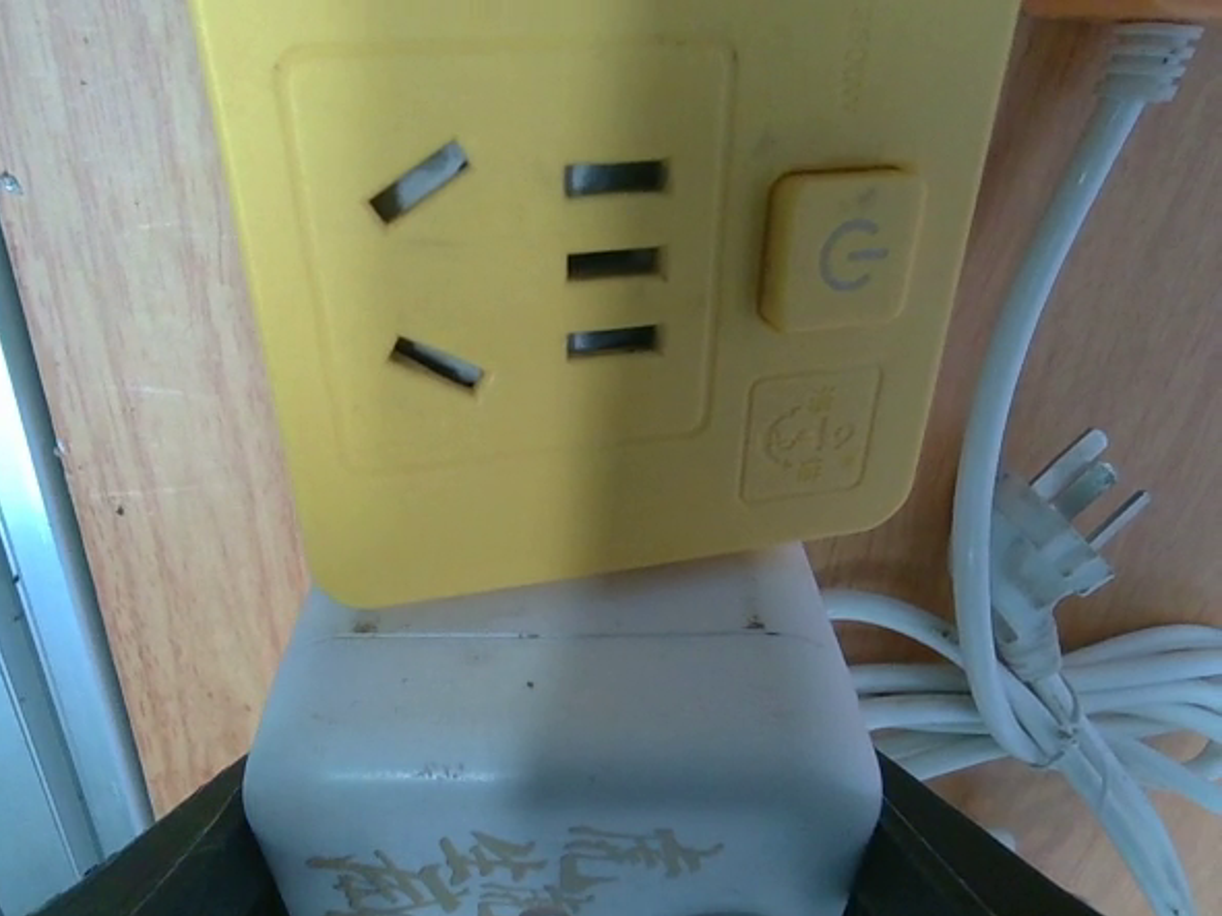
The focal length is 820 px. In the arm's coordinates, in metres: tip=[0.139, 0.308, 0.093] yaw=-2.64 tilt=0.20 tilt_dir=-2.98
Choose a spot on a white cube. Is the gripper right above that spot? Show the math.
White cube: pixel (561, 797)
Where the gripper would land: (559, 778)
Error right in the picture: about -0.004 m
Error up in the picture: about 0.022 m, after correcting for the viewing angle (in raw pixels, the point is below the landing spot)
Picture right, in the arm's axes = (cos(yaw), sin(yaw)) = (cos(-2.64), sin(-2.64)) = (-0.877, -0.481)
Picture up, in the arm's axes = (-sin(yaw), cos(yaw)) = (0.481, -0.877)
Move = error right * picture right + error up * picture up = -0.004 * (-0.877, -0.481) + 0.022 * (0.481, -0.877) = (0.014, -0.017) m
New position = tip + move = (0.139, 0.308) + (0.014, -0.017) = (0.153, 0.291) m
Distance to move = sqrt(0.014^2 + (-0.017)^2) = 0.022 m
Lined up (within 0.02 m)? 0.022 >= 0.02, so no
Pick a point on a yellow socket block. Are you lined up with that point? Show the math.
Yellow socket block: pixel (561, 269)
Where the gripper would land: (559, 778)
Error right in the picture: about -0.001 m
Error up in the picture: about 0.061 m
Picture right, in the arm's axes = (cos(yaw), sin(yaw)) = (cos(-2.64), sin(-2.64)) = (-0.877, -0.481)
Picture up, in the arm's axes = (-sin(yaw), cos(yaw)) = (0.481, -0.877)
Move = error right * picture right + error up * picture up = -0.001 * (-0.877, -0.481) + 0.061 * (0.481, -0.877) = (0.030, -0.053) m
New position = tip + move = (0.139, 0.308) + (0.030, -0.053) = (0.169, 0.255) m
Distance to move = sqrt(0.030^2 + (-0.053)^2) = 0.061 m
Lined up (within 0.02 m)? 0.061 >= 0.02, so no
